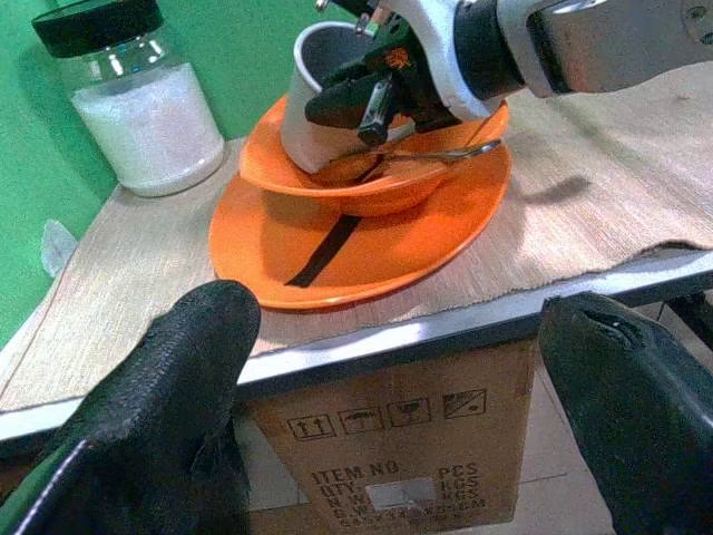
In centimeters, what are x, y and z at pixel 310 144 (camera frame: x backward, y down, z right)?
(-31.6, -8.6, -3.5)

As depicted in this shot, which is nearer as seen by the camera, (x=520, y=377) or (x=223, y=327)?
(x=223, y=327)

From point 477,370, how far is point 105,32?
0.443 metres

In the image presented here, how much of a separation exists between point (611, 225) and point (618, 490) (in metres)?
0.240

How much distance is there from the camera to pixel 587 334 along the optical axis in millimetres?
82

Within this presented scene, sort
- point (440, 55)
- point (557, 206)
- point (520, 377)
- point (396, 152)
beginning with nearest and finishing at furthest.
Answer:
point (440, 55) < point (557, 206) < point (396, 152) < point (520, 377)

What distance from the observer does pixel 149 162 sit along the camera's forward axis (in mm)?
410

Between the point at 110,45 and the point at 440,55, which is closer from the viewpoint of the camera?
the point at 440,55

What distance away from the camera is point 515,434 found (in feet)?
1.857

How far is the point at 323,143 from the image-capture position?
1.023 ft

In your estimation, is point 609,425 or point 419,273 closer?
point 609,425

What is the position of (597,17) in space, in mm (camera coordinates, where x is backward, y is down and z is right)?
(-164, -91, 86)

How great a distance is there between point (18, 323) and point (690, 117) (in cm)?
52.4

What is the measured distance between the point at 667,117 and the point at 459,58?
257mm

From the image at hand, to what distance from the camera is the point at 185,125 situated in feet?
1.358

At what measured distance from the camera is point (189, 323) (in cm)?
7.6

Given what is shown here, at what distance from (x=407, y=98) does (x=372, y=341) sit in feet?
0.425

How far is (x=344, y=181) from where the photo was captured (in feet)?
1.103

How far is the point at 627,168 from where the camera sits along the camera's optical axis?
0.316 meters

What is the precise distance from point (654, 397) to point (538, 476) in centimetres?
84.8

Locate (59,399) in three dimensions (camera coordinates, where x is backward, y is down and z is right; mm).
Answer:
(-262, 76, -174)

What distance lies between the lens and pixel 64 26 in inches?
13.22

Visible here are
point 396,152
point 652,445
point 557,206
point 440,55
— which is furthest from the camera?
point 396,152
